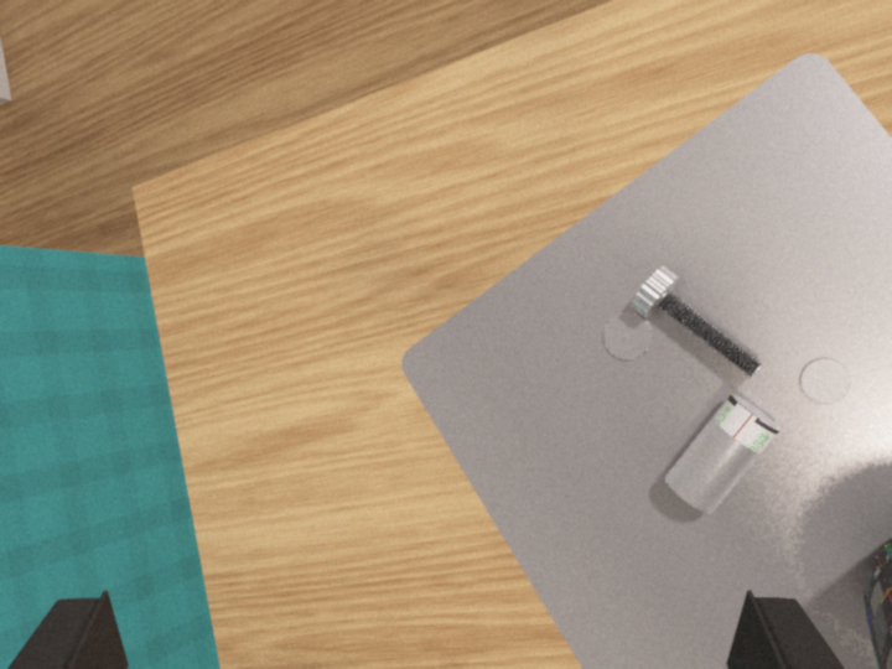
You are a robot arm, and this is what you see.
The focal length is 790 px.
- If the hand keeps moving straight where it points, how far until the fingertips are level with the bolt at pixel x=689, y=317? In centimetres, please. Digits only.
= 23.5
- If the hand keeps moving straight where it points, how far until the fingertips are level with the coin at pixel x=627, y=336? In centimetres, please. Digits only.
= 25.3
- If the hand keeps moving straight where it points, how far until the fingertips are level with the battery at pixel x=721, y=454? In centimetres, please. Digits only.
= 19.3
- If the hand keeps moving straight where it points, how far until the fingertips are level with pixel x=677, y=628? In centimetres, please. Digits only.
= 17.9
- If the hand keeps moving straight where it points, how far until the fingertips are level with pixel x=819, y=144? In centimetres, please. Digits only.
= 26.4
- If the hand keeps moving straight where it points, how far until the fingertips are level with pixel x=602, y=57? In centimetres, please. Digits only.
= 32.5
